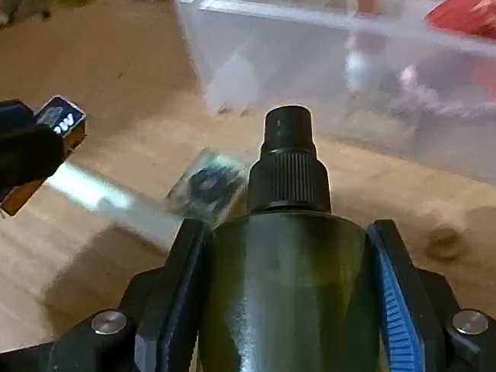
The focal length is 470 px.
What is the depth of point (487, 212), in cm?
19.4
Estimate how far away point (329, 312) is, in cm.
8.6
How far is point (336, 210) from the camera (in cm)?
20.7
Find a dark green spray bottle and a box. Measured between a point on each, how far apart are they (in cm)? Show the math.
Dark green spray bottle: pixel (290, 332), depth: about 8.3 cm
Box: pixel (269, 30), depth: about 20.3 cm
Offset in the image plane: about 7.9 cm
Depth offset = 20.3 - 8.3 = 12.0 cm
Distance = sqrt(offset in the image plane^2 + depth offset^2) = sqrt(7.9^2 + 12.0^2) = 14.4 cm
